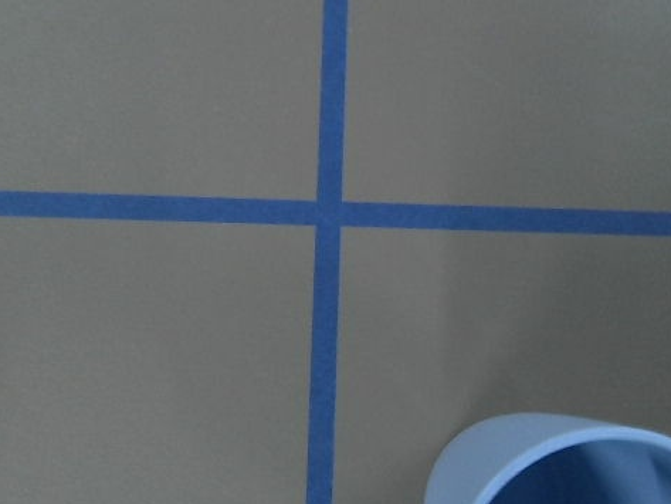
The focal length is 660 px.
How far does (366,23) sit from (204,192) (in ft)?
0.309

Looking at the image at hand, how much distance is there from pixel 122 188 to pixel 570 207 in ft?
0.579

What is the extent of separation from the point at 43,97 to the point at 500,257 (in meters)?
0.189

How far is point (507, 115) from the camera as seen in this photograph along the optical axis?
0.265 metres

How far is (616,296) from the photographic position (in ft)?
0.844

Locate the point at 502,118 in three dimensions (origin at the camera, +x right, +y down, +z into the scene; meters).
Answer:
(0.067, -0.054, 0.265)

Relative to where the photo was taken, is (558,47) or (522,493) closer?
(522,493)

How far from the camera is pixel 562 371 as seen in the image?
254 millimetres

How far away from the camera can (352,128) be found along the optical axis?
0.263m

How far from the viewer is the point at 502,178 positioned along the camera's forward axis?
0.859ft

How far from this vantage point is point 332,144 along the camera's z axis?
262 mm

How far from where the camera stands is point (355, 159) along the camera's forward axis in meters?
0.262

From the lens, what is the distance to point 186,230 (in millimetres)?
258

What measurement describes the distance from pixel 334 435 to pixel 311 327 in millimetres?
42

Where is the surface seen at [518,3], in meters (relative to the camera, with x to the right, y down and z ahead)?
(0.075, -0.102, 0.270)

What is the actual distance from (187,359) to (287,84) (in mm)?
114

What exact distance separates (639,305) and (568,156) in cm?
6.6

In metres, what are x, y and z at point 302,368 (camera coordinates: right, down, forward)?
(-0.012, 0.045, 0.253)

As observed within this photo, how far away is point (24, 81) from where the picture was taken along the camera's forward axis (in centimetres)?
26.3
